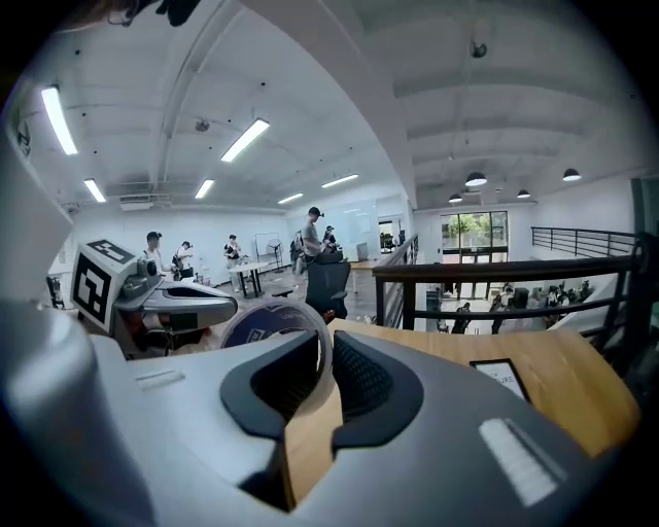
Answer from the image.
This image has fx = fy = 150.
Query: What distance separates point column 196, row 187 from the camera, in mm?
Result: 4083mm.
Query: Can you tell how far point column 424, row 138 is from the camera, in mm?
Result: 3143mm.
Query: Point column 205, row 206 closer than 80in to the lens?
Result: Nope.
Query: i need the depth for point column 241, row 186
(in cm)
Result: 522cm.
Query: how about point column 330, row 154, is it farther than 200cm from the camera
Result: Yep.
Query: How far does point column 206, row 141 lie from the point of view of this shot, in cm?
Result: 245cm.
